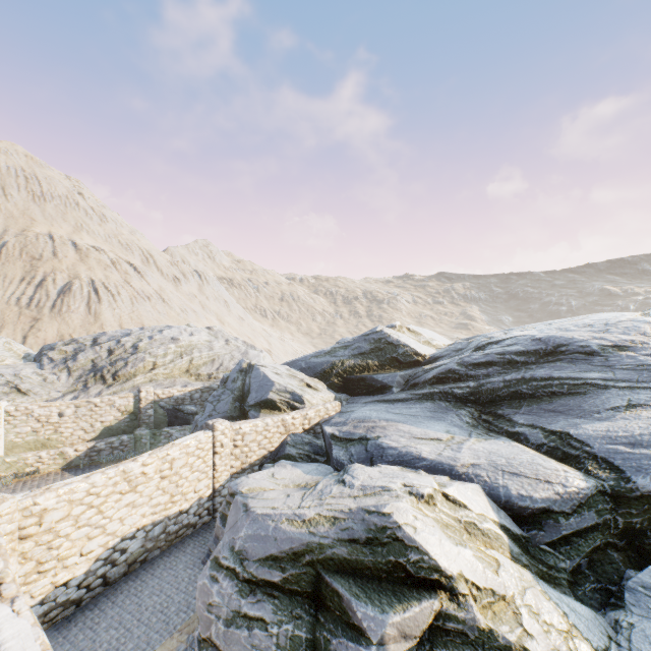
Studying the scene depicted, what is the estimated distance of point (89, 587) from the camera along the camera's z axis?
7898 mm

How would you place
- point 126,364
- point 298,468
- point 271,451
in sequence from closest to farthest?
point 298,468, point 271,451, point 126,364

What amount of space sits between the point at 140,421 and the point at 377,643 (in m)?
17.1

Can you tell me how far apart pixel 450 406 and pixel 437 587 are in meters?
8.53

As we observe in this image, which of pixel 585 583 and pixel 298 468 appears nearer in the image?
pixel 585 583

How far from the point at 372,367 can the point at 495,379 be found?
754 centimetres

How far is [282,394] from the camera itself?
49.9ft

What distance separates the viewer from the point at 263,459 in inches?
503

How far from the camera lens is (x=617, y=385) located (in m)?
10.0

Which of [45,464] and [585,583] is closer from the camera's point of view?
[585,583]

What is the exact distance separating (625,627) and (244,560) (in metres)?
6.78

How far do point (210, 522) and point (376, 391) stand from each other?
969cm

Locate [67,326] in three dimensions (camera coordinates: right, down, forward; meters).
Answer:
(-34.81, 0.07, 43.94)

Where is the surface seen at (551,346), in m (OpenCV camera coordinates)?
(8.75, 0.81, 12.59)

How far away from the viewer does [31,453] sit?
14.7m

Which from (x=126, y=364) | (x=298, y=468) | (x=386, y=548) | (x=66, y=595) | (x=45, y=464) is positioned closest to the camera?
(x=386, y=548)

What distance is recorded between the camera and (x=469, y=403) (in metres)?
13.0

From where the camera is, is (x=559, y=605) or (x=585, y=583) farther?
(x=585, y=583)

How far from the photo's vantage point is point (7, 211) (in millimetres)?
59906

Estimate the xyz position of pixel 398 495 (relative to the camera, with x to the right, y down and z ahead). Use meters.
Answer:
(1.41, 3.30, 6.31)

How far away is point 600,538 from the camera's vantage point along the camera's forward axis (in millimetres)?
7086

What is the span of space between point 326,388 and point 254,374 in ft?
13.4

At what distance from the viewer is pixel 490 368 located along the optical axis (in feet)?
44.4
